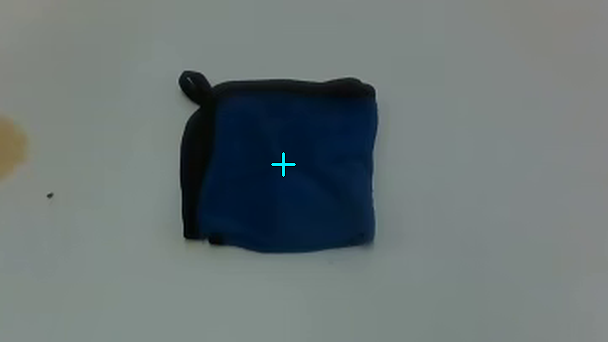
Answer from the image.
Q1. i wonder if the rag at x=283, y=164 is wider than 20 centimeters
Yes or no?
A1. No

